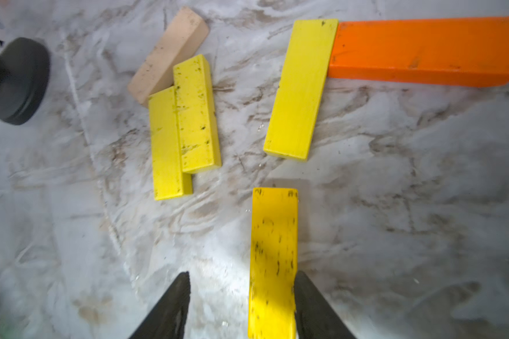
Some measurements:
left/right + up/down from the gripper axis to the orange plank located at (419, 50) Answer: In the plane at right angles to the fingers, the tool must move to align with the orange plank located at (419, 50) by 3.9 in to the right and 3.8 in up.
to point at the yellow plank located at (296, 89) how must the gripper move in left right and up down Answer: The horizontal and vertical correction to target the yellow plank located at (296, 89) is 1.4 in to the right and 3.0 in up.
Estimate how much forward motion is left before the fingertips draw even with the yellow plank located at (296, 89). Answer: Depth-wise, along the approach, the yellow plank located at (296, 89) lies in front of the fingers by 3.1 in.
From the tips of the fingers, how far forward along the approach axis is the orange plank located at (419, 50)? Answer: Moving straight along its axis, the tool tip reaches the level of the orange plank located at (419, 50) after 2.6 in.
